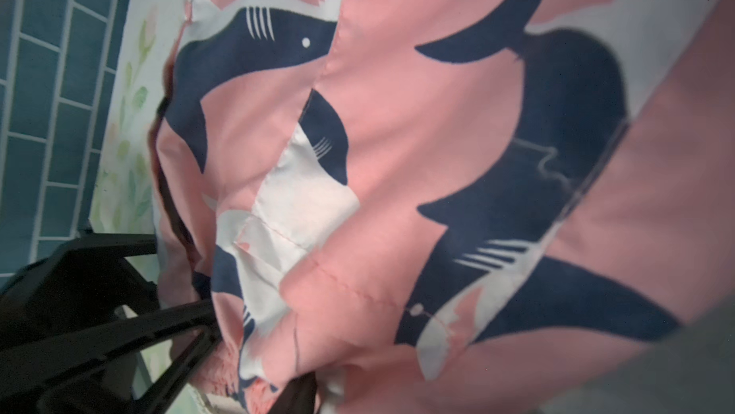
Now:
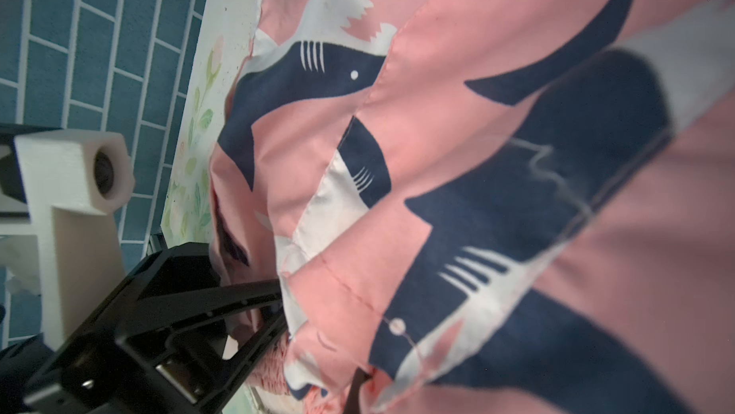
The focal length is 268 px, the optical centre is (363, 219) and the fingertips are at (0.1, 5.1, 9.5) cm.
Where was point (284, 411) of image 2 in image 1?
[231, 405]
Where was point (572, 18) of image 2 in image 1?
out of view
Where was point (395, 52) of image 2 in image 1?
[346, 18]
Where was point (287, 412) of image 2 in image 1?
[234, 405]
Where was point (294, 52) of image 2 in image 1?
[240, 19]
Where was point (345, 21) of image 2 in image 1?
out of view
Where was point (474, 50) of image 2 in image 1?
[423, 14]
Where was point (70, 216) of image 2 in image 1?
out of view
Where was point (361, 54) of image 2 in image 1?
[311, 20]
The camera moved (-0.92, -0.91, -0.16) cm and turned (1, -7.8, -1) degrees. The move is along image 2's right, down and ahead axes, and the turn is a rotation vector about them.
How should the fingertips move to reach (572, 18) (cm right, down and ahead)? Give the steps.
Same point in image 1: out of view, so can't triangulate
Estimated depth ≈ 7.8 cm
Right of the camera ≈ 6.1 cm
Down from the camera ≈ -5.5 cm
Offset = (right, down, depth) - fingertips = (6.1, -5.5, 7.8) - (0.1, 5.1, 9.5) = (6.0, -10.6, -1.7) cm
Between the fingers? no
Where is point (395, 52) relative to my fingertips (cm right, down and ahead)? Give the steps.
Same point in image 1: (346, 18)
Lens distortion: small
Corrected for the turn = (346, 18) rotated by (-1, 7.8, 1) degrees = (386, 25)
Shift in y = 25 - 52 = -27 px
Pixels from centre = 25 - 219 = -194 px
Depth = (focal length * move down - pixels from centre * move ahead) / shift = (268 * (-0.91) - (-194) * (-0.16)) / (-27) = (-243.88 - 31.04) / (-27) = -274.92 / (-27) = 10.2 cm
Right of the camera ≈ 1.2 cm
Down from the camera ≈ -5.9 cm
Offset = (right, down, depth) - fingertips = (1.2, -5.9, 10.2) - (0.1, 5.1, 9.5) = (1.1, -11.0, 0.7) cm
Between the fingers? no
